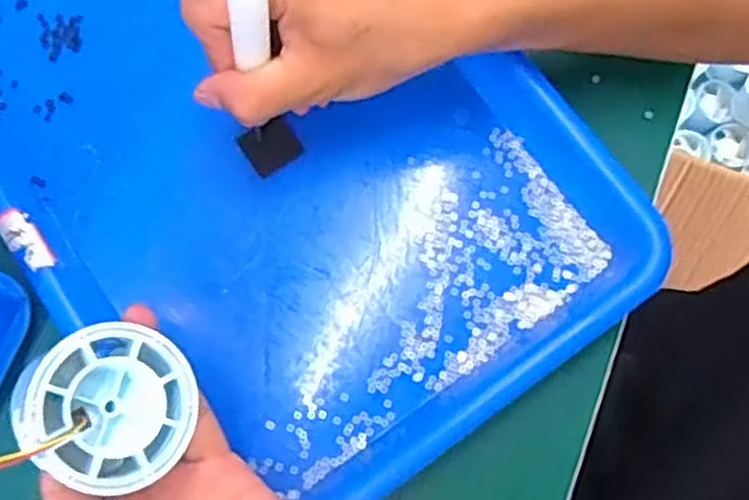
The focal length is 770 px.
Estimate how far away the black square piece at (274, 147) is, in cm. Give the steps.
Endpoints: (247, 160), (294, 130)
Real size ≈ 2.8 cm
Apparent size = √((294 - 247)² + (160 - 130)²) = 56 px
Distance from the camera = focal length · real size / apparent size = 770 · 2.8 / 56 = 38.5 cm
